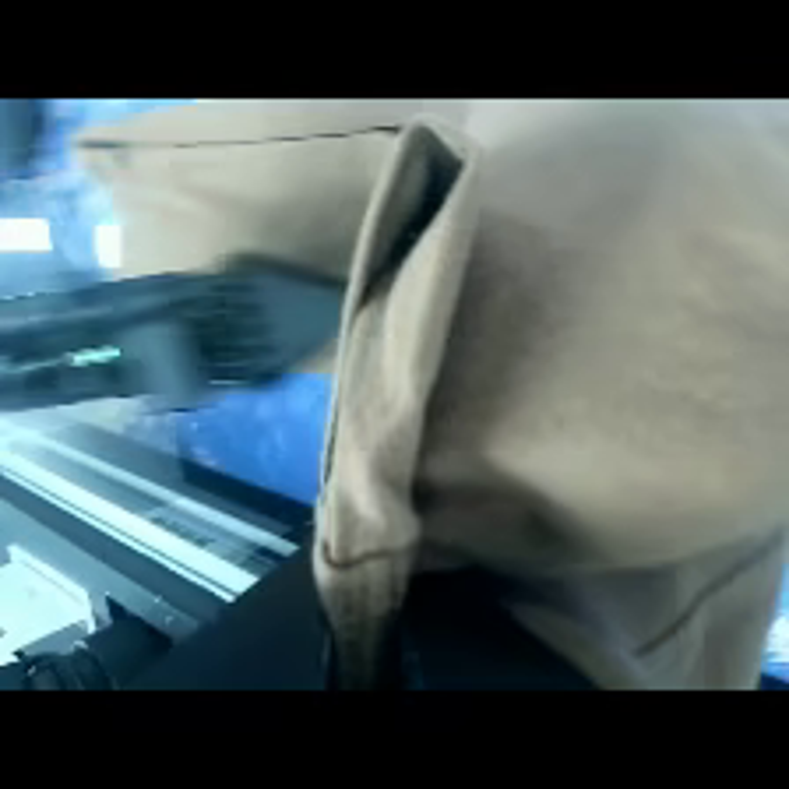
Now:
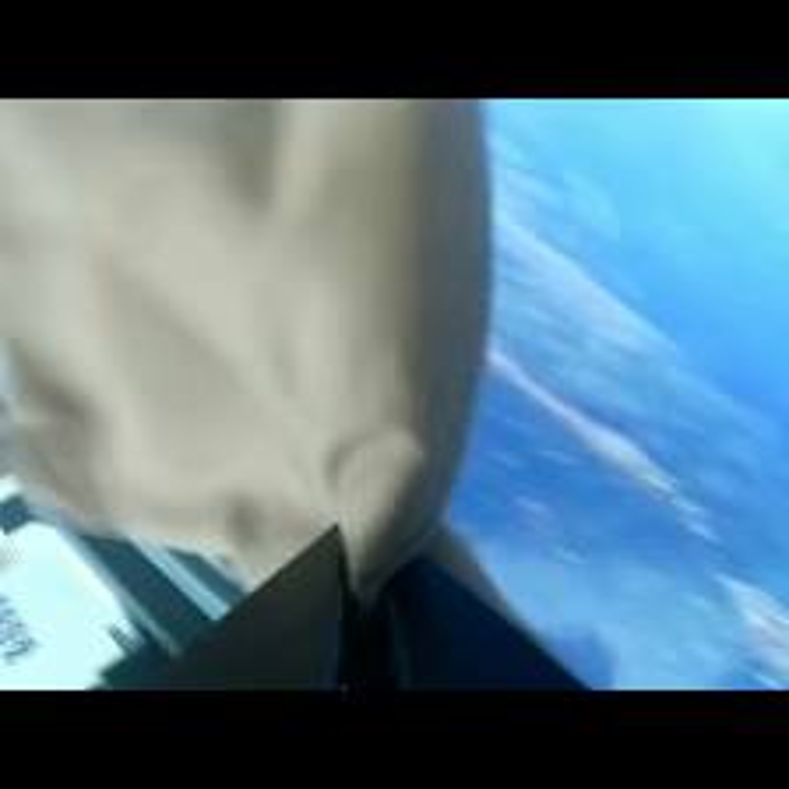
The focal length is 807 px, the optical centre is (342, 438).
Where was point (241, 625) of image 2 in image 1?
on the gripper
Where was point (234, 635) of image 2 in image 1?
on the gripper
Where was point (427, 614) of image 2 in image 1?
on the gripper
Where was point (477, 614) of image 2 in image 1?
on the gripper
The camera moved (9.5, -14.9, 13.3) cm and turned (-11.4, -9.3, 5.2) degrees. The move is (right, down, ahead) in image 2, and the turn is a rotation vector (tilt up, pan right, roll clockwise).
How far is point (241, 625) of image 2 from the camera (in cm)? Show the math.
In image 1: it moves with the camera, so can't triangulate
Depth by eye ≈ 11.3 cm
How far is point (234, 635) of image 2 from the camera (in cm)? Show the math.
In image 1: it moves with the camera, so can't triangulate
Depth by eye ≈ 10.9 cm
